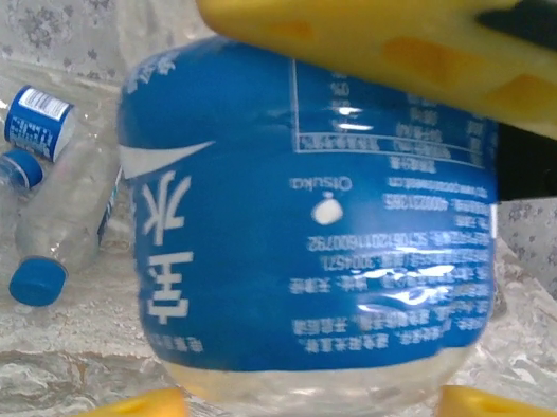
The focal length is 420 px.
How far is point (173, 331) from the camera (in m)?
0.074
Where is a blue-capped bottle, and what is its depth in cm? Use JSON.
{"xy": [61, 222], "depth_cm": 30.0}
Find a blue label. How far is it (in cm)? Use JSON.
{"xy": [36, 116], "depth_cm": 36.4}
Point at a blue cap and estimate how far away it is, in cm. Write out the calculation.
Location: (38, 280)
Edge pixels: (30, 305), (45, 258)
Apparent size = sqrt((45 - 30)^2 + (305 - 258)^2) = 49 px
Physical size ≈ 3.4 cm
Depth = focal length * physical size / apparent size = 420 * 3.4 / 49 = 29.1 cm
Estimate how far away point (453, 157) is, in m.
0.069
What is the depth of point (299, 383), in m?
0.069
